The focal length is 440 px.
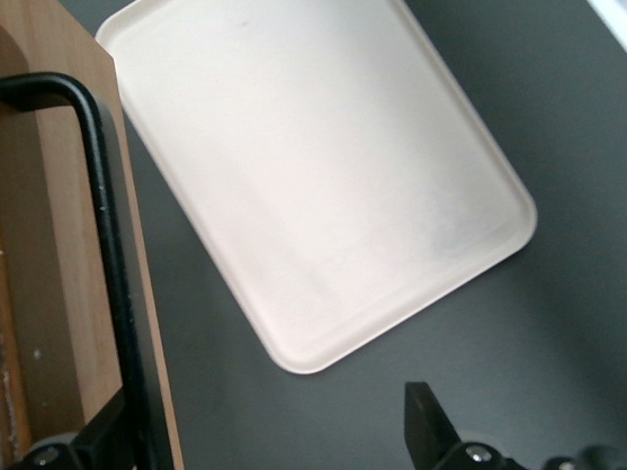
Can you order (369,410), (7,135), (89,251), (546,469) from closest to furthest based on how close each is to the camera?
(546,469) → (7,135) → (89,251) → (369,410)

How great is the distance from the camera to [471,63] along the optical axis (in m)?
0.40

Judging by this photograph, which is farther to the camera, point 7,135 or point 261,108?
point 261,108

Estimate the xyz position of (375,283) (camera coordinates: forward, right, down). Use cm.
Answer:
(39.8, 5.6, 4.5)

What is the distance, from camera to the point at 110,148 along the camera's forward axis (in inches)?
5.23

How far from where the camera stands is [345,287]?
0.40m

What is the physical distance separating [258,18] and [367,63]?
11.1 cm

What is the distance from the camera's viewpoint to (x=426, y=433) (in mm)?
112

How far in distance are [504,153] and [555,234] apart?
86 mm

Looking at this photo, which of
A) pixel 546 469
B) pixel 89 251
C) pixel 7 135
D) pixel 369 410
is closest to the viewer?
pixel 546 469

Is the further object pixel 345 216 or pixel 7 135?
pixel 345 216

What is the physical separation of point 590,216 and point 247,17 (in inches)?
14.39

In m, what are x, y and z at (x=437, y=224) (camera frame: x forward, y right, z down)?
(0.399, 0.112, -0.010)

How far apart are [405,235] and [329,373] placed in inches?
5.69

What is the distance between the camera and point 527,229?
1.299ft

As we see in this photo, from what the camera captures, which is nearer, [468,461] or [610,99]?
[468,461]

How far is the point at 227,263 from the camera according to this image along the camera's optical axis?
0.40 metres

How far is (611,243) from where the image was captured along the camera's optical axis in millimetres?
396

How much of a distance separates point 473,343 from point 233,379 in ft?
0.73

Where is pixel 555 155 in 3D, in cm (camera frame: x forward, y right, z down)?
(40.0, 22.0, -7.2)

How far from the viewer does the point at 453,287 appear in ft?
1.30

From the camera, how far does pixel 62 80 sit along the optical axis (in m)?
0.14

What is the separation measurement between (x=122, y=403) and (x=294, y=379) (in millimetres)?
288
